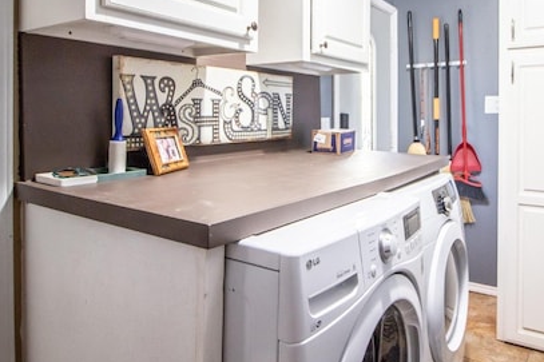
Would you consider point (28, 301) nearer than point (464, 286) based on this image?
Yes

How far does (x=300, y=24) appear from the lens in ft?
5.49

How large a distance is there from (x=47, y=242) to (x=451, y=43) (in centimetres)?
272

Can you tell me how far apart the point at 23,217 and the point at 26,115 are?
0.87ft

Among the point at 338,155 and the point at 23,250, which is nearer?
the point at 23,250

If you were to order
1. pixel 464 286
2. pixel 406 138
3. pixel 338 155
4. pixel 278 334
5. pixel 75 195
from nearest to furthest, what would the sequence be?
1. pixel 278 334
2. pixel 75 195
3. pixel 464 286
4. pixel 338 155
5. pixel 406 138

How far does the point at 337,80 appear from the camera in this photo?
266cm

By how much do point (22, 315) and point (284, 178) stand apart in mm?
775

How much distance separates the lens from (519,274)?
2171mm

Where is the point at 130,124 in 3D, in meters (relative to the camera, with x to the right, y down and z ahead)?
(-0.44, -0.18, 1.45)

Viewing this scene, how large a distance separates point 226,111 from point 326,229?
3.27 feet

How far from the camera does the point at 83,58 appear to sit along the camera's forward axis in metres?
1.35

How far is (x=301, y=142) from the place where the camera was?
2.22 m

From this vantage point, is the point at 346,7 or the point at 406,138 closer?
the point at 346,7

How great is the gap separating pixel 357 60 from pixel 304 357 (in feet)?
5.05

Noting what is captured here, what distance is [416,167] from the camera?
1509 mm

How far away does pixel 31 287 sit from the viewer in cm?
125

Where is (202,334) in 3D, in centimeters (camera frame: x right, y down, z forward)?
(-11, 26, 80)

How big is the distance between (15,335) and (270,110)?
1200 millimetres

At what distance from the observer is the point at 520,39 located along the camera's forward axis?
6.63ft

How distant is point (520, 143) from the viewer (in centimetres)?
209

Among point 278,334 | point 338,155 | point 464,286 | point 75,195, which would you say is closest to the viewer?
point 278,334

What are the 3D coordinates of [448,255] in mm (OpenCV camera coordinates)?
(581, 245, 1394)
